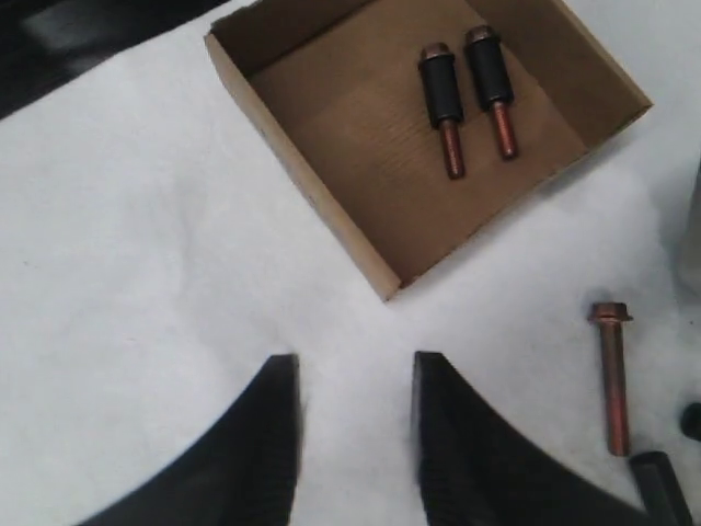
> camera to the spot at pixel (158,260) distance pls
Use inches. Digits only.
11.0
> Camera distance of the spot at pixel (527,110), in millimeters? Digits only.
304
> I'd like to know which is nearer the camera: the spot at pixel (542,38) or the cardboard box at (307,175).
cardboard box at (307,175)
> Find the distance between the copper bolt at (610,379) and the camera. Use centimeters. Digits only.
27.2
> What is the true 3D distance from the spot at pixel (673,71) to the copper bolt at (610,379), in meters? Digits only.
0.177
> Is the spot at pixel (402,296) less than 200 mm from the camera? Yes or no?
No.
